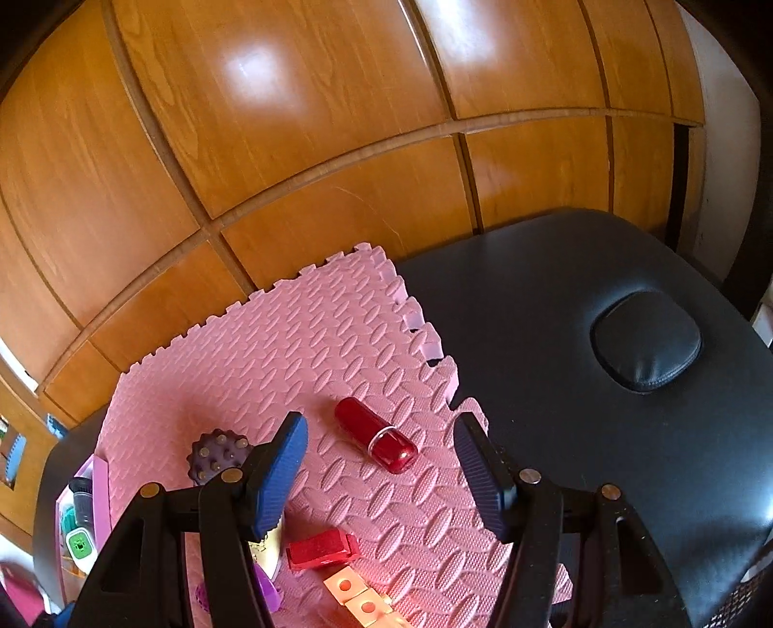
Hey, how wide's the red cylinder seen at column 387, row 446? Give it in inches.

~1.0 inches

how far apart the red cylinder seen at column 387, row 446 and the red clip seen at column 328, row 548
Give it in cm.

~7.6 centimetres

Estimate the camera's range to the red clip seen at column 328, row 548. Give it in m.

~0.135 metres

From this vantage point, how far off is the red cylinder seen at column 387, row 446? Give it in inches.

~7.2 inches

